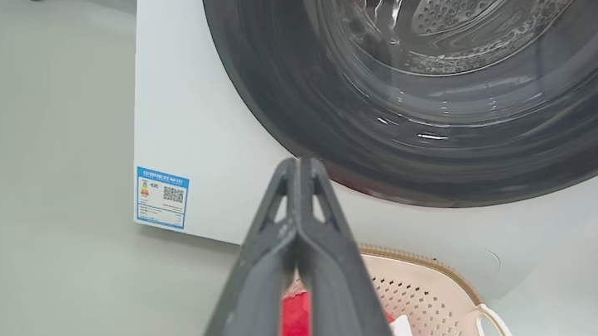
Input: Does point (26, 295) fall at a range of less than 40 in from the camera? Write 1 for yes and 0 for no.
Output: 1
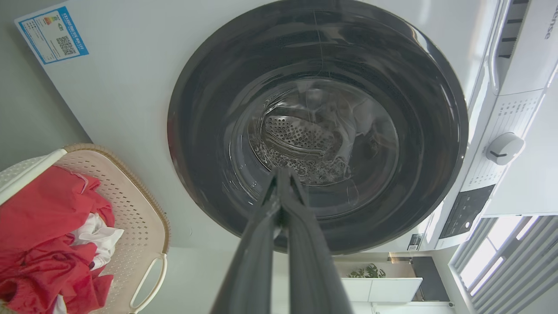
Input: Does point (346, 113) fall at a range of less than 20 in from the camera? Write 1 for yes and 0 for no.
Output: 1
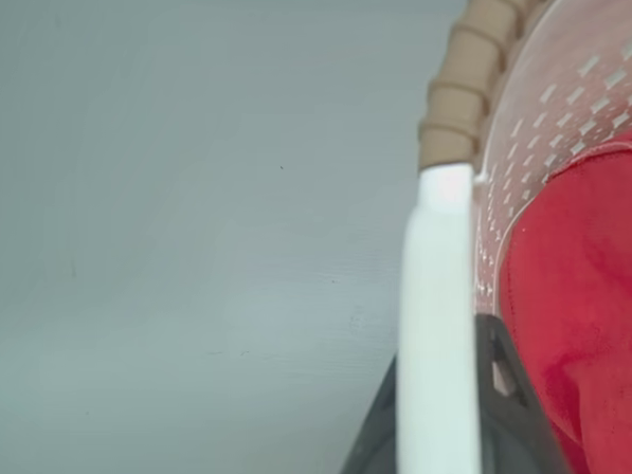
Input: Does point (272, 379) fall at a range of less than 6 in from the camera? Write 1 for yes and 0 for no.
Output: 0
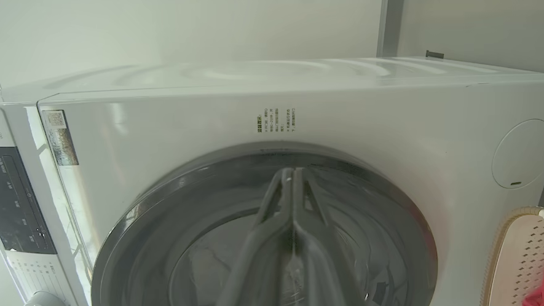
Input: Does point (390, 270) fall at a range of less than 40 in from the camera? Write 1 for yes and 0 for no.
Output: 1
